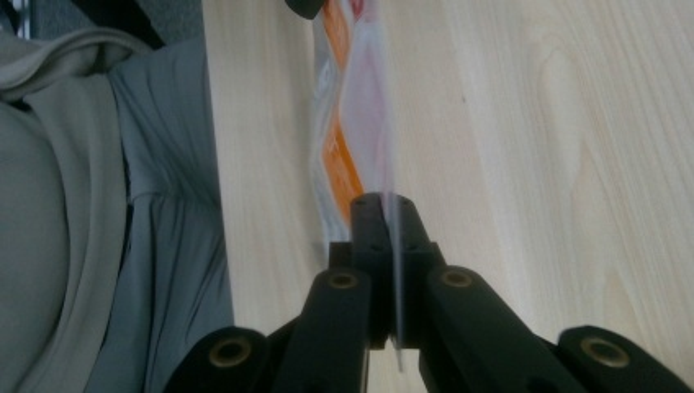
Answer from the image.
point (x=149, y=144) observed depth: 336 millimeters
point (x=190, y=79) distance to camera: 349 millimeters
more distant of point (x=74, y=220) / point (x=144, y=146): point (x=144, y=146)
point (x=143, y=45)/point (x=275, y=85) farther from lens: point (x=143, y=45)
